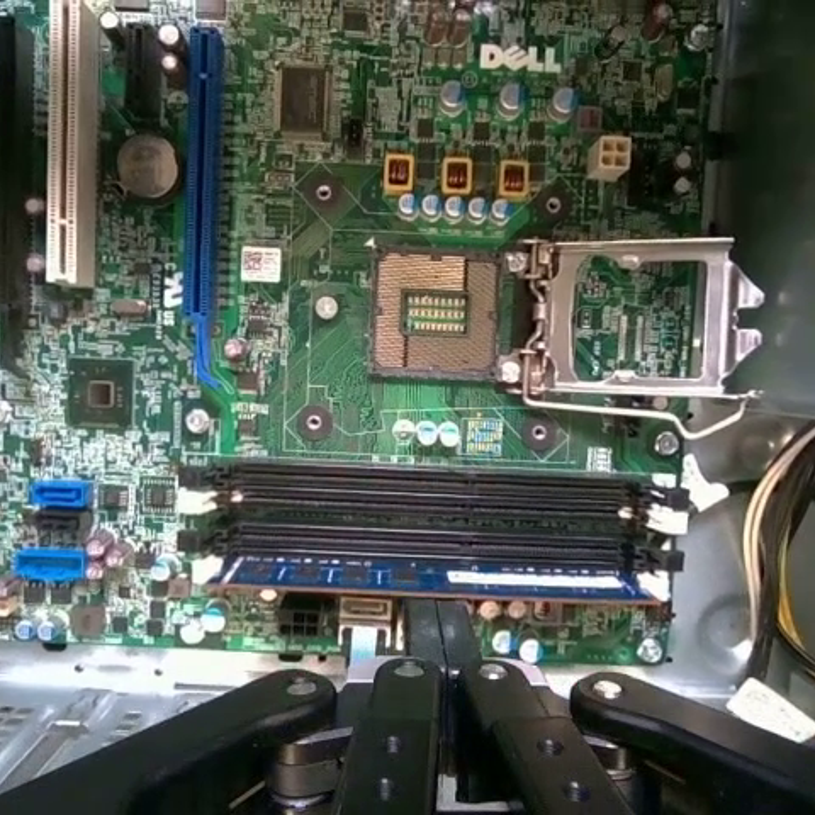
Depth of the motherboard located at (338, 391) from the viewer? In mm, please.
Approximately 225 mm

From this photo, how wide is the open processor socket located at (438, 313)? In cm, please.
Approximately 4.0 cm

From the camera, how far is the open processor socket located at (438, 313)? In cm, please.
Approximately 22.2 cm

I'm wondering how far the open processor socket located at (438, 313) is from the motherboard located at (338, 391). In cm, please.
Approximately 4.2 cm

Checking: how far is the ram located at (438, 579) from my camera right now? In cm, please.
Approximately 20.7 cm

